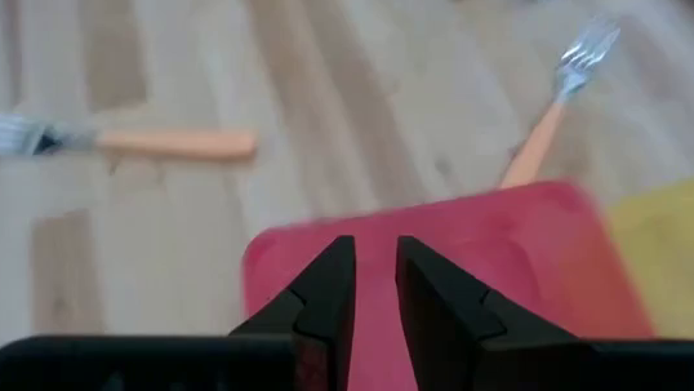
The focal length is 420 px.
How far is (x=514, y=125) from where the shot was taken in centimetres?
31.8

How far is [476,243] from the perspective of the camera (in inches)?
10.85

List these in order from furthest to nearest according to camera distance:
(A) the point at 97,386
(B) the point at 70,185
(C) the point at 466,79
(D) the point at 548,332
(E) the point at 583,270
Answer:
(C) the point at 466,79 → (B) the point at 70,185 → (E) the point at 583,270 → (D) the point at 548,332 → (A) the point at 97,386

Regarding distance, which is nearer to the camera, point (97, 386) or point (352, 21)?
point (97, 386)

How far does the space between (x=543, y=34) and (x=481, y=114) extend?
108 millimetres

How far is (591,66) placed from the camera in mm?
347

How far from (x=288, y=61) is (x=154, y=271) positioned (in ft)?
0.611

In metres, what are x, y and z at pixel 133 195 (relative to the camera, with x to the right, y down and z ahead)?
(-0.144, 0.000, 0.279)

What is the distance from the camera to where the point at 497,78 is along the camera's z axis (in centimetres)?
33.7

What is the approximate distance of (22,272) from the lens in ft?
0.832

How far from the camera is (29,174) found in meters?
0.279

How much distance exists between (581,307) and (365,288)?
11.9 centimetres

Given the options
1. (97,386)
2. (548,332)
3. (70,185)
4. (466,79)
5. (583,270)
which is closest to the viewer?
(97,386)

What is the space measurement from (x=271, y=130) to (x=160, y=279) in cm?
12.5

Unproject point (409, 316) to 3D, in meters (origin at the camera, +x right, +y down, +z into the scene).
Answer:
(0.014, 0.026, 0.093)

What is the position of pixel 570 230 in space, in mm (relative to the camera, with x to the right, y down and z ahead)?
(120, 19, 229)

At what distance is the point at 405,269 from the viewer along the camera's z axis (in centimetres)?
9.3

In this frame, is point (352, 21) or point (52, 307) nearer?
point (52, 307)

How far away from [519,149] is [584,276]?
4.53 inches

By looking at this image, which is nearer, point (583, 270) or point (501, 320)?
point (501, 320)

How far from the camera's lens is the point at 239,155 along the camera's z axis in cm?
28.9

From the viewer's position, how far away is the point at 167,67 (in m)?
0.323

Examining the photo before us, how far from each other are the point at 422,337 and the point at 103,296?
23.5cm
